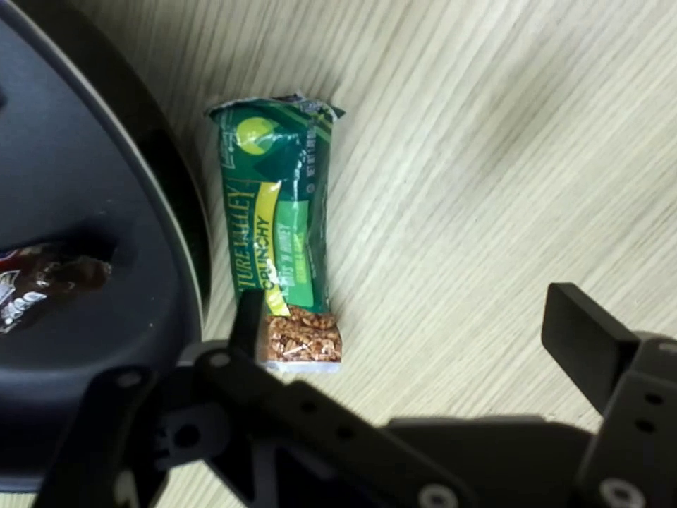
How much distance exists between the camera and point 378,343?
0.27 meters

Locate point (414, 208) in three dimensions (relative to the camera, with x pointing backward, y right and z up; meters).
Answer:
(-0.226, 0.033, 0.020)

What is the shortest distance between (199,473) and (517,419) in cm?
30.1

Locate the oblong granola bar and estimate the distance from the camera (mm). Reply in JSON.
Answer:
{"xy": [280, 212], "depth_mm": 199}

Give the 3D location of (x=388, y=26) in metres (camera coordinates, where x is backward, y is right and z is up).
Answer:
(-0.189, 0.018, 0.082)

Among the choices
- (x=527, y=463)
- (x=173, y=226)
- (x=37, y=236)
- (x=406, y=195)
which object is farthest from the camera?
(x=37, y=236)

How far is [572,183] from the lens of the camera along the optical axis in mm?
214

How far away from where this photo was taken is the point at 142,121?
0.531 ft

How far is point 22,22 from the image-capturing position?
12.6 cm

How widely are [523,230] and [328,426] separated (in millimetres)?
165

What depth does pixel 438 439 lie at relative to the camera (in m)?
0.10

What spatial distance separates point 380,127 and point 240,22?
66 mm

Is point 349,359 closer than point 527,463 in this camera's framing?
No

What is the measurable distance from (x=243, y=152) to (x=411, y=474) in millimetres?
140

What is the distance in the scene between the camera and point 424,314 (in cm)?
25.5

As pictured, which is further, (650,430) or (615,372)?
(615,372)

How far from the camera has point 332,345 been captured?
0.24 m

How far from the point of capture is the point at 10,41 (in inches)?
7.79
